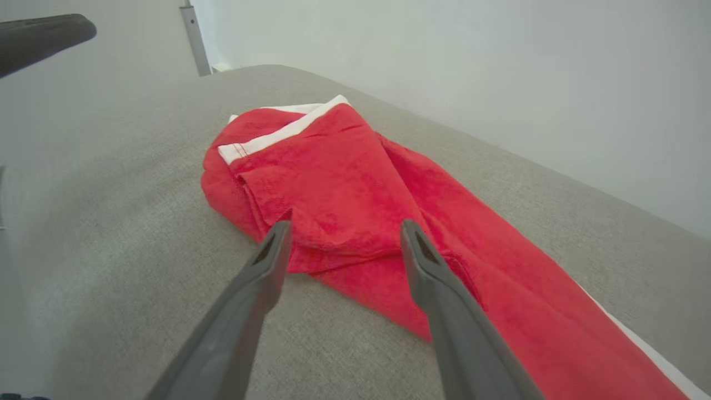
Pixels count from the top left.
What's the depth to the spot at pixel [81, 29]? 19.7 cm.
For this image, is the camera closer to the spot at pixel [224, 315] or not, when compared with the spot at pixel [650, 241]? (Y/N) Y.
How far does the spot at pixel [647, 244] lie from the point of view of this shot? 21.5 cm.
